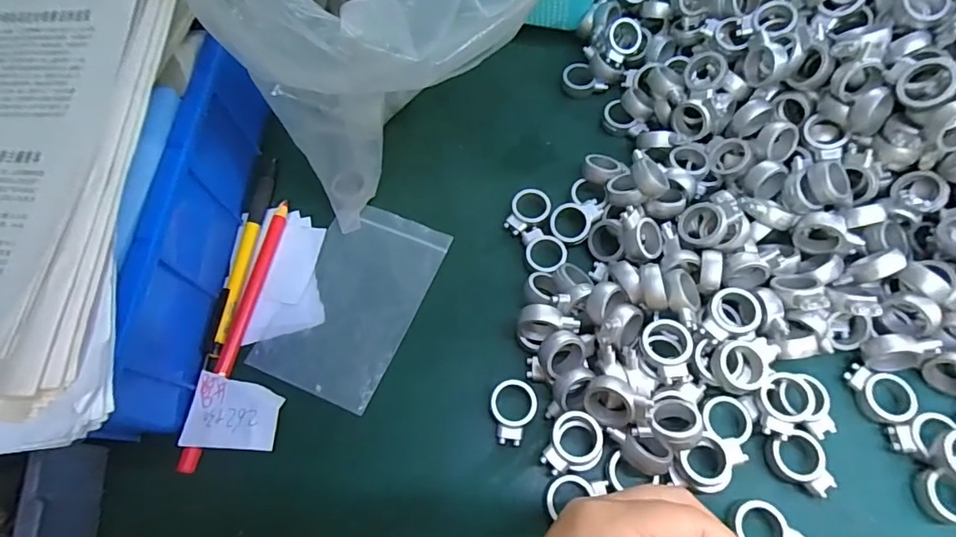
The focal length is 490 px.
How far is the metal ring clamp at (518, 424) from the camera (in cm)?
27.2
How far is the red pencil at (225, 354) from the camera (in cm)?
29.8
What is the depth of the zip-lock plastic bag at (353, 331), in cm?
30.8
